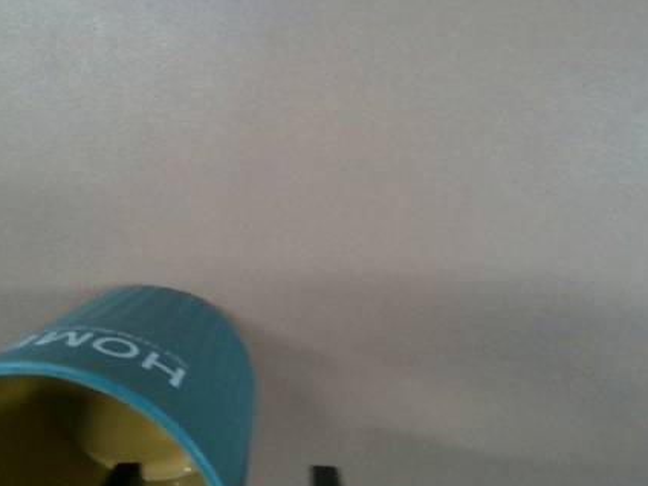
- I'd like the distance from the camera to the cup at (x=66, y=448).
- 20.2 cm.
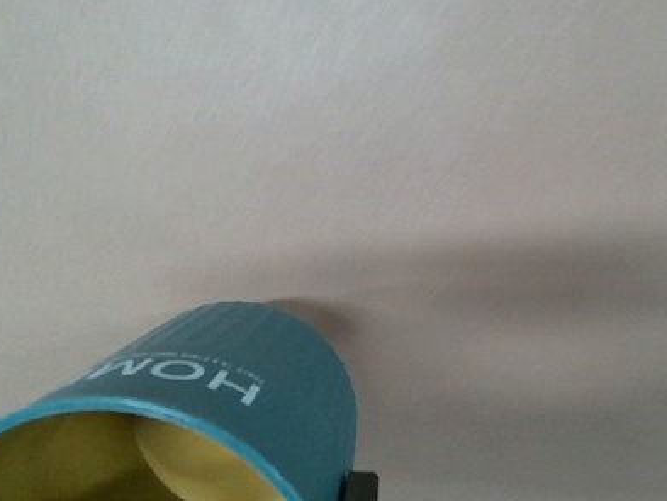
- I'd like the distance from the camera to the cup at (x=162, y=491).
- 20.7 cm.
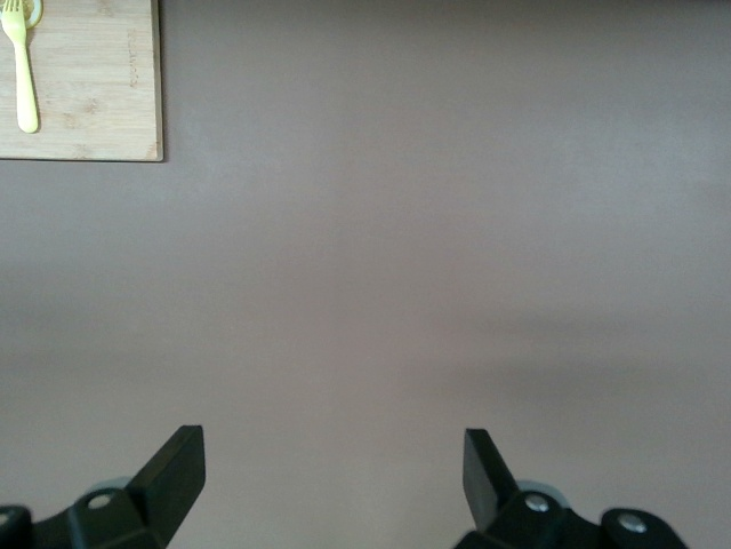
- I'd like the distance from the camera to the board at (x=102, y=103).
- 54.9 cm.
